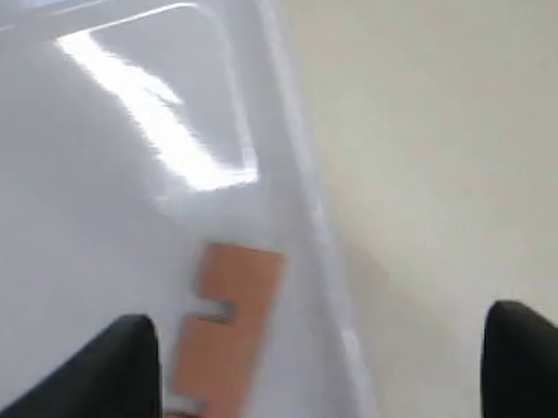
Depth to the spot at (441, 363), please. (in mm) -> 247 millimetres
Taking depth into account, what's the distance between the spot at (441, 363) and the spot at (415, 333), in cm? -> 1.3 centimetres
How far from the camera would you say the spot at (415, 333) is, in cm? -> 24.6 centimetres
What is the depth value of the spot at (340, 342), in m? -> 0.240 metres
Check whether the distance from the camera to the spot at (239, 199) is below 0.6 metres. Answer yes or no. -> yes
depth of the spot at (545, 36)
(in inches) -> 9.4 inches
